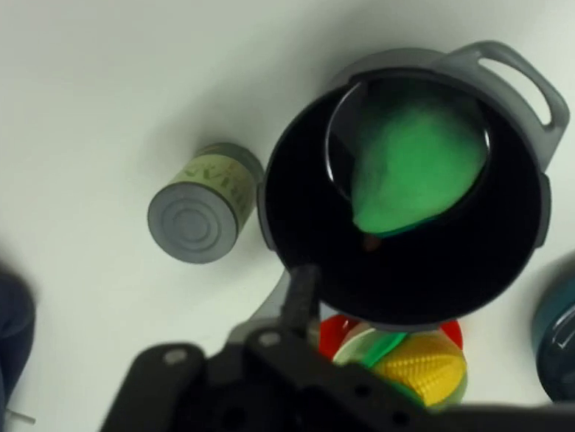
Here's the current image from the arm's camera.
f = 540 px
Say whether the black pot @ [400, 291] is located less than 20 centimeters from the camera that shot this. no
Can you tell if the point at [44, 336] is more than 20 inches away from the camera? no
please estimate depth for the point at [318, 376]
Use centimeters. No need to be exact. 10 centimeters
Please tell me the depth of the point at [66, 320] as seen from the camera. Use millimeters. 387 millimeters
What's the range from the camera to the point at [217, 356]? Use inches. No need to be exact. 5 inches
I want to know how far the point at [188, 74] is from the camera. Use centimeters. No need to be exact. 30 centimeters
